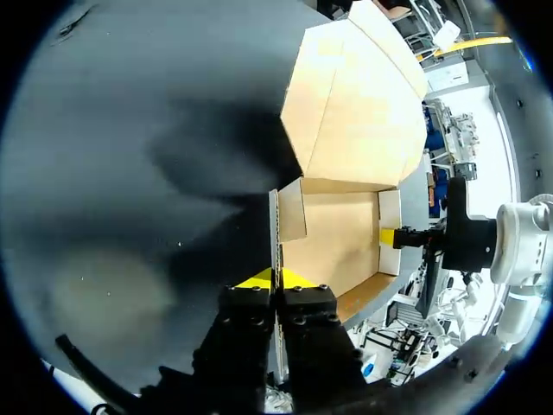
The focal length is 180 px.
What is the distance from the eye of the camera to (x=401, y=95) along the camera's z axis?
5.39 inches

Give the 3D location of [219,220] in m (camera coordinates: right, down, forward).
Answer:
(-0.046, 0.014, 0.136)

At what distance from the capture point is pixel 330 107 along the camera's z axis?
4.26 inches

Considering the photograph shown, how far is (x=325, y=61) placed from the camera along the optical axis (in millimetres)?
86

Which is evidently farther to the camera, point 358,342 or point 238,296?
point 358,342

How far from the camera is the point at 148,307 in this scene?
0.099 meters

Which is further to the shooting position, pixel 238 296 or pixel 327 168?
pixel 327 168

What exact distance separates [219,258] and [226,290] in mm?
61

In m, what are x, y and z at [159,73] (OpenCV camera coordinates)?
(-0.106, -0.116, 0.105)

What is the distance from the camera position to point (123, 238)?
0.312 ft

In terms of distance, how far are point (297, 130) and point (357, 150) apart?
0.066 meters

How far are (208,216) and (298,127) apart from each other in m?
0.090

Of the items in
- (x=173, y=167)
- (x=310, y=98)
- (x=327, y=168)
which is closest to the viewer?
(x=310, y=98)

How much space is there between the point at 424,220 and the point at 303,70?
61.1 centimetres

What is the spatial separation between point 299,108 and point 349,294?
22.3cm

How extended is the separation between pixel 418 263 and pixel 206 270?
59.9 centimetres

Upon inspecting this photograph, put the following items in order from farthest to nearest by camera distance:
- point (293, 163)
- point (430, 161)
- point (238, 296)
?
point (430, 161) → point (293, 163) → point (238, 296)

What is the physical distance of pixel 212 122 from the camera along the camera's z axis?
0.134m

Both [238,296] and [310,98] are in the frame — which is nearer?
[238,296]

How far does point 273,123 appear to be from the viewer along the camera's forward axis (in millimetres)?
165

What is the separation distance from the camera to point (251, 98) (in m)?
0.154

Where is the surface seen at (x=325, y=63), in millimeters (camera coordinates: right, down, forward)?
(30, -87, 87)

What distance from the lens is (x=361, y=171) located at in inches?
6.41
